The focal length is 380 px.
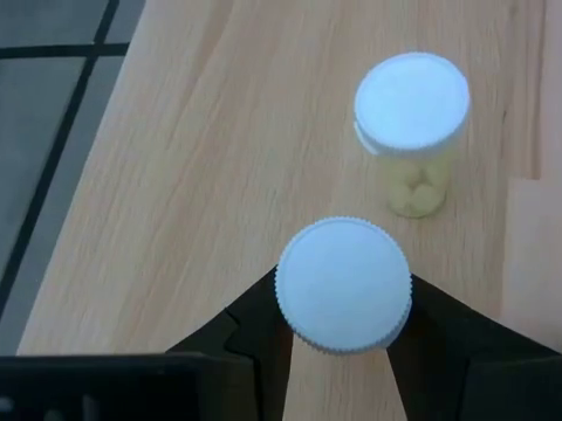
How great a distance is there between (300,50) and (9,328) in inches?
64.10

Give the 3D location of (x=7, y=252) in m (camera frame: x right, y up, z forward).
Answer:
(-1.055, -0.161, 1.506)

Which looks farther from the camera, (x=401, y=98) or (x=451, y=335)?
(x=401, y=98)

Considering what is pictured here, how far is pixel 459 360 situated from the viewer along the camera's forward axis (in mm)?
60

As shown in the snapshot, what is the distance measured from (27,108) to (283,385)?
2.04 m

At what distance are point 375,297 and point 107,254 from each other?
0.478 ft

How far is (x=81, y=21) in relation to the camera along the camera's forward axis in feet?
5.80

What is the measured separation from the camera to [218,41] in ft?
0.65

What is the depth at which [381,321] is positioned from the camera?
0.07 m

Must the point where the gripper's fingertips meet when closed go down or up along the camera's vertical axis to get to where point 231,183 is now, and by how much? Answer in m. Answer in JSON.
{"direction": "up", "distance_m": 0.032}

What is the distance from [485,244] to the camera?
0.26 meters

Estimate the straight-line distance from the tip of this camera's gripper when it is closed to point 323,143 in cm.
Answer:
7.0

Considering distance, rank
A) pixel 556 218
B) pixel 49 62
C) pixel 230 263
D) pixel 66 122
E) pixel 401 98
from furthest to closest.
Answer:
pixel 49 62, pixel 66 122, pixel 556 218, pixel 230 263, pixel 401 98

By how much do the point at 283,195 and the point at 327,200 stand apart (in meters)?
0.02

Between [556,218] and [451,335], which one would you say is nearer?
[451,335]

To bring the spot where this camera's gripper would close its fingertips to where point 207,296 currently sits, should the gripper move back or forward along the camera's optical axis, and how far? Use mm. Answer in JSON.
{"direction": "forward", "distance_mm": 47}

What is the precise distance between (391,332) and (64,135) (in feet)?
5.90

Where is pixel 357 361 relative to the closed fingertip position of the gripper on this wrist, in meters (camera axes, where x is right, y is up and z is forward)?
(0.011, -0.032, 0.021)

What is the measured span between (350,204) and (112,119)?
0.13m

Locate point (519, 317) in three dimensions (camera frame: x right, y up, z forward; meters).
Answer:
(0.157, -0.071, 0.240)

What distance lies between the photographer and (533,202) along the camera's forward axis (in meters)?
0.26

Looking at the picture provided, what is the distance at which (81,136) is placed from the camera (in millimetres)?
1551

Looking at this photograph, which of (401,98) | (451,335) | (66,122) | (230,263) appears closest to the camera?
(451,335)

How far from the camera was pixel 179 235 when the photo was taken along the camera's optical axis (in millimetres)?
168

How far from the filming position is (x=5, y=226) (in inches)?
61.02

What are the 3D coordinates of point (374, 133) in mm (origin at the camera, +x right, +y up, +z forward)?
(22, 18, 87)

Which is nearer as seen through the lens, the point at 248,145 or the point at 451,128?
the point at 451,128
